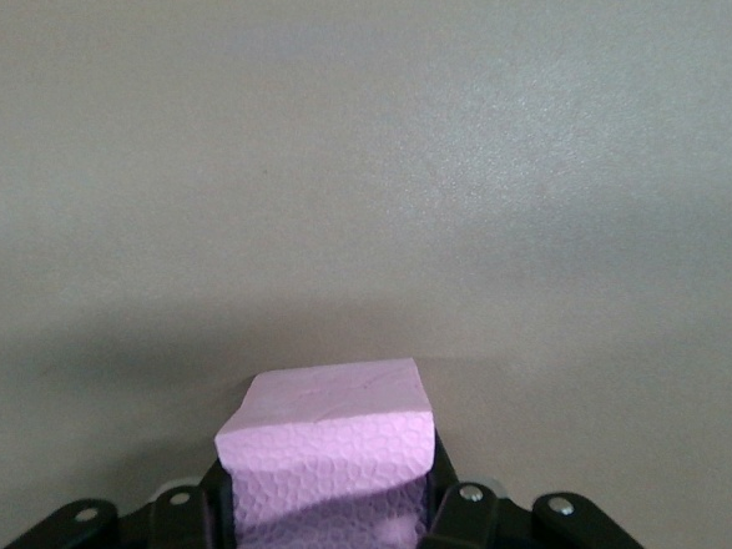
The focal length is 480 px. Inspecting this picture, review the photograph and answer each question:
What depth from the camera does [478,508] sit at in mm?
108

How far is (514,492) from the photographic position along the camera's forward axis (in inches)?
7.58

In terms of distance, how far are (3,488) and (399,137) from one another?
0.203 metres

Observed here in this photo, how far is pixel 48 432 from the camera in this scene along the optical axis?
185 millimetres

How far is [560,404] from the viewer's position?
0.191 meters

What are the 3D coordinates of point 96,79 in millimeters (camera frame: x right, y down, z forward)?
(-102, -74, 182)

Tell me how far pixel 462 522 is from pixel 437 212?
114mm

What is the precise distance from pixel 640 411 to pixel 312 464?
5.55 inches

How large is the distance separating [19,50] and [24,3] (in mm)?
18

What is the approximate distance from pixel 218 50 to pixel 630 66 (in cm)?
15.9

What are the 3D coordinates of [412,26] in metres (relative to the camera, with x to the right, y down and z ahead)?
(0.018, -0.095, 0.183)

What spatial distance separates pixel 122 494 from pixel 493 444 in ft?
0.477

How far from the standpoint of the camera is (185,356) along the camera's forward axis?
187mm

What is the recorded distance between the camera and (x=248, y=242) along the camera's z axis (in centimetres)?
18.6

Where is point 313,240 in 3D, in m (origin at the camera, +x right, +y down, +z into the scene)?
(-0.020, -0.013, 0.186)

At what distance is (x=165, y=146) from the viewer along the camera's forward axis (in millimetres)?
184

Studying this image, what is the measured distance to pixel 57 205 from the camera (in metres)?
0.184

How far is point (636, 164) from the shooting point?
18.7 centimetres
